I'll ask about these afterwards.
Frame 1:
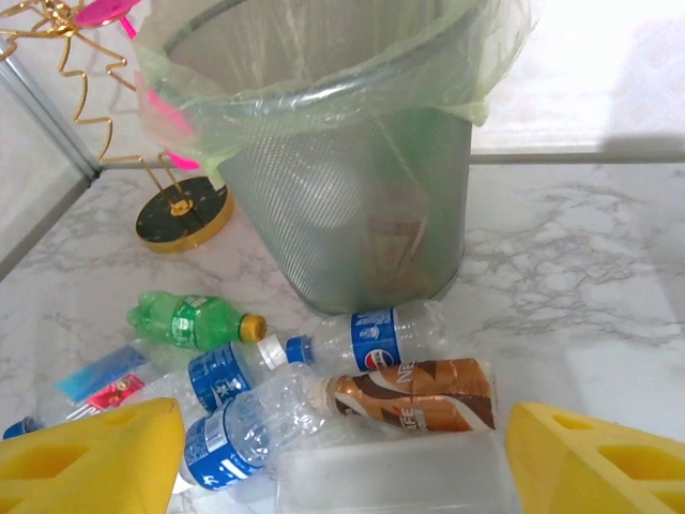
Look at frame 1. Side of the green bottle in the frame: left.
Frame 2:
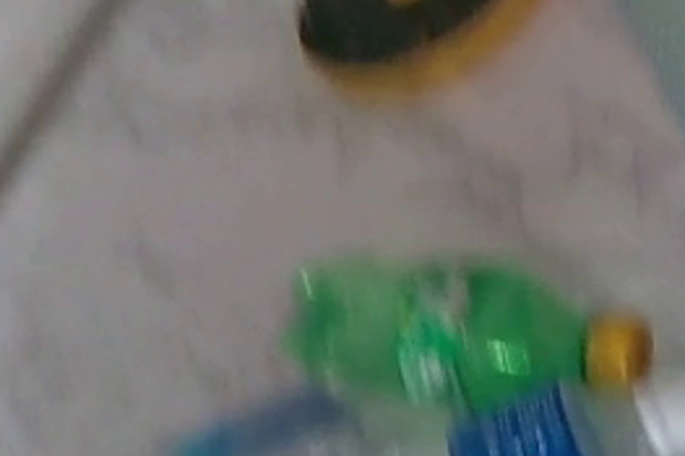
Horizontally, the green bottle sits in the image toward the right.
